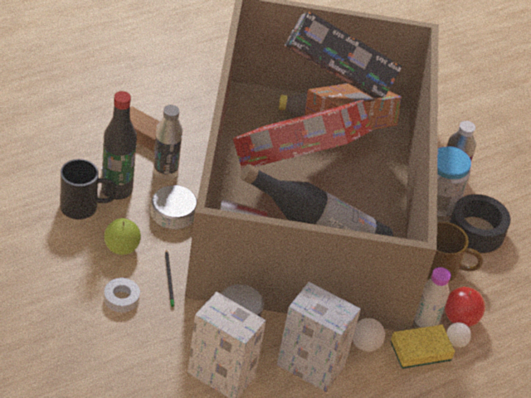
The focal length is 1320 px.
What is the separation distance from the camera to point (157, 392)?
215.8 cm

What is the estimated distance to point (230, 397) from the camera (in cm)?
216.5

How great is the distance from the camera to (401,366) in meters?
2.25

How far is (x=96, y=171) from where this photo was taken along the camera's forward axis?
237.2cm

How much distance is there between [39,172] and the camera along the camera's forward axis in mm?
2471

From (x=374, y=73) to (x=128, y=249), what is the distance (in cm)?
55.9

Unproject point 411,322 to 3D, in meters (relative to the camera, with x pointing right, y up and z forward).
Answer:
(0.253, -0.216, 2.291)

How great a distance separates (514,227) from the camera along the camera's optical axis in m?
2.52

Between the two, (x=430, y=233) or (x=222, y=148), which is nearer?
(x=430, y=233)

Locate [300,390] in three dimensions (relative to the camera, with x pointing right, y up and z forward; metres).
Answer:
(0.059, -0.319, 2.196)

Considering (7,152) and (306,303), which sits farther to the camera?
(7,152)

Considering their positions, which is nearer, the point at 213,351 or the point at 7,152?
the point at 213,351

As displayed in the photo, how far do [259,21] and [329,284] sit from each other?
621 millimetres

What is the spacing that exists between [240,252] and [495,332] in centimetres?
49.2

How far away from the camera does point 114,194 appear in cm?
239.1

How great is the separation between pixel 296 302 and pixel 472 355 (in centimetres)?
36.9

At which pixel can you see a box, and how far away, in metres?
(318, 336), 2.120 metres

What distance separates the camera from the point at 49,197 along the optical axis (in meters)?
2.43
